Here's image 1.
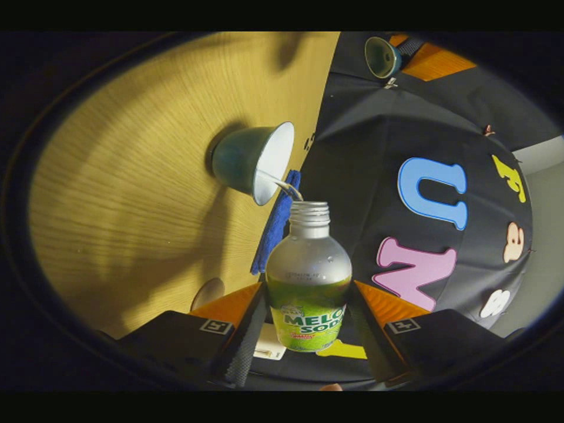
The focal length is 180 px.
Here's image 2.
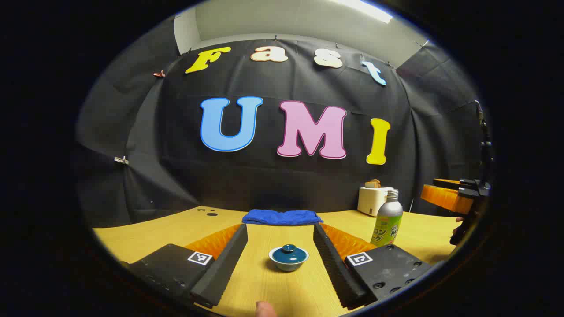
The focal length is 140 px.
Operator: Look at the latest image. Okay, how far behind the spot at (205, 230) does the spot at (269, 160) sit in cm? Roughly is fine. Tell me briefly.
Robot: Estimated 34 cm.
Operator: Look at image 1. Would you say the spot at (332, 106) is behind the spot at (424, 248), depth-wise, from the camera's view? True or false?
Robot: True
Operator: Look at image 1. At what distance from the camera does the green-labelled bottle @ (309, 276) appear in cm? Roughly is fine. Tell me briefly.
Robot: Approximately 10 cm.
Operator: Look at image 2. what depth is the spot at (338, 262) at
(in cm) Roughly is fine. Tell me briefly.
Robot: 7 cm, roughly.
